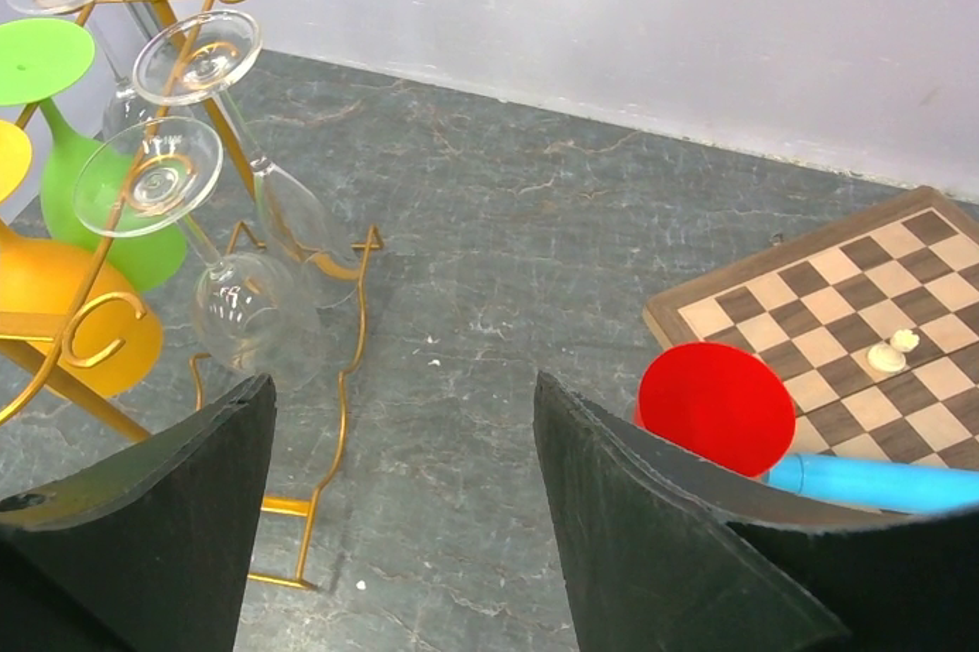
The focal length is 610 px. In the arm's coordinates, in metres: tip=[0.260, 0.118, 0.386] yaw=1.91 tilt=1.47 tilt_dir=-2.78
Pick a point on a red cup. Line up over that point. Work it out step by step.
Red cup: at (712, 404)
Going straight down, the gripper lands at: (491, 606)
Gap right in the picture ≈ 0.151 m
Gap up in the picture ≈ 0.093 m
Picture right, in the arm's axes = (cos(yaw), sin(yaw)) = (cos(1.91), sin(1.91)) = (-0.333, 0.943)
Picture up, in the arm's axes = (-sin(yaw), cos(yaw)) = (-0.943, -0.333)
Move = gap right · picture right + gap up · picture up = 0.151 · (-0.333, 0.943) + 0.093 · (-0.943, -0.333) = (-0.138, 0.111) m
Target = tip + move = (0.260, 0.118) + (-0.138, 0.111) = (0.122, 0.229) m
Distance to move = √((-0.138)² + 0.111²) = 0.177 m
Already lined up (within 0.02 m)? 0.177 ≥ 0.02, so no
